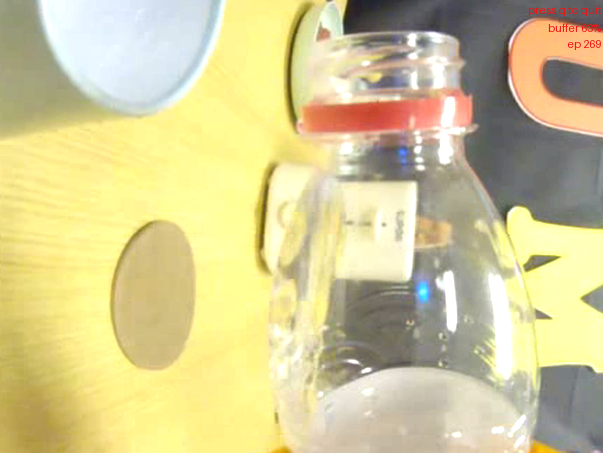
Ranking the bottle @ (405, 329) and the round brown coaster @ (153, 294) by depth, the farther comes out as the round brown coaster.
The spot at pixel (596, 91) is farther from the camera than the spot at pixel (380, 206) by 71.2 cm.
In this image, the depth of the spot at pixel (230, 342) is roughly 40.4 cm.
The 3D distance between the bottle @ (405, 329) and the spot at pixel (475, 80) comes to 87.4 cm.
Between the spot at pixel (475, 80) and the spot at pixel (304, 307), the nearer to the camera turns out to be the spot at pixel (304, 307).
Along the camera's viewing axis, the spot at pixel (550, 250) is 77.3 cm out.
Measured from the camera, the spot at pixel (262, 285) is 47.0 cm away.
